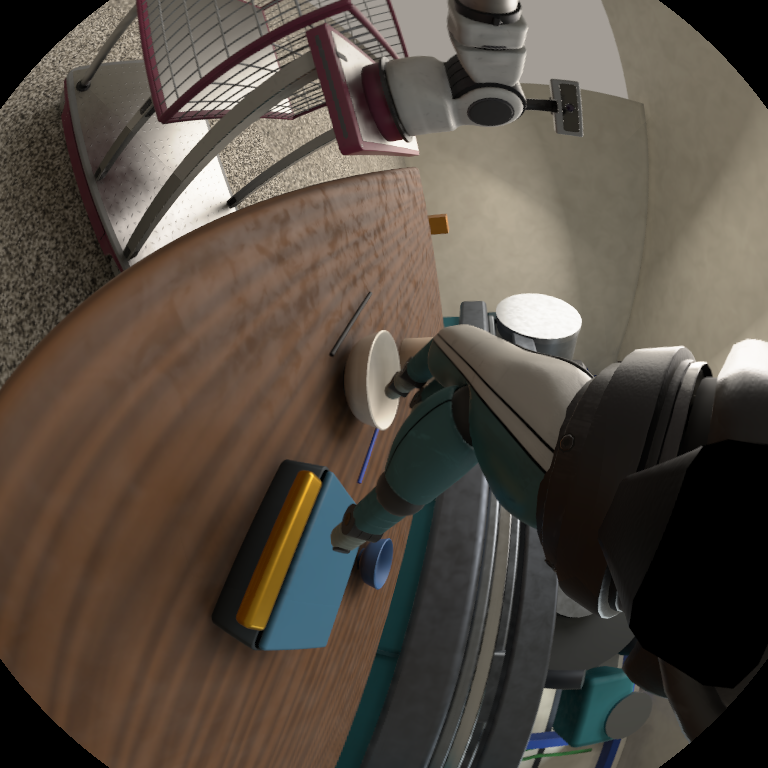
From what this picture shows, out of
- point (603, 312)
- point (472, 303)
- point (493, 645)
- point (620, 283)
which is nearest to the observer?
point (493, 645)

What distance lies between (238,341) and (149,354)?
0.082m

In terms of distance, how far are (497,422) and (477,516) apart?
1144 mm

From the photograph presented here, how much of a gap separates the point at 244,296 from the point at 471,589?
110.7 centimetres

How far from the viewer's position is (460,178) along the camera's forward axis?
12.366 ft

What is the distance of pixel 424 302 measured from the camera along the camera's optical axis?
92.3 centimetres

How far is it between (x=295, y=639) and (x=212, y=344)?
0.254 meters

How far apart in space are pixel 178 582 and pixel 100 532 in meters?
0.074

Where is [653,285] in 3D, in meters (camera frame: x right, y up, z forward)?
(4.846, 1.771, 3.253)

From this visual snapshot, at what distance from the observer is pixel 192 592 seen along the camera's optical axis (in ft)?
0.460

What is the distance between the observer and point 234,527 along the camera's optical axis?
0.196 meters

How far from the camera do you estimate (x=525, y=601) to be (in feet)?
2.431

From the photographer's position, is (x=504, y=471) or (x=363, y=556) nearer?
(x=504, y=471)

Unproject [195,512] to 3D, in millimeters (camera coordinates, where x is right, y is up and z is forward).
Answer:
(-137, -94, 161)

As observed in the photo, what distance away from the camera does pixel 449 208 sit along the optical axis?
4.207 metres

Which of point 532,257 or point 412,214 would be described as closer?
point 412,214

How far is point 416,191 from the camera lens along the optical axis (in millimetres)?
839

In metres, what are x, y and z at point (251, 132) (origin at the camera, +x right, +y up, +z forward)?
(-0.684, 1.299, 0.945)

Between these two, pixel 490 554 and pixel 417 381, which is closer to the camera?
pixel 417 381

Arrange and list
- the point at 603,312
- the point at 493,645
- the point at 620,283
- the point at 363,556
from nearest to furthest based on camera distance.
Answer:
1. the point at 363,556
2. the point at 493,645
3. the point at 620,283
4. the point at 603,312

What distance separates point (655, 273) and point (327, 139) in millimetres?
5700

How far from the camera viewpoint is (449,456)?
88 mm

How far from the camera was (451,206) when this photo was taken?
417.2 cm
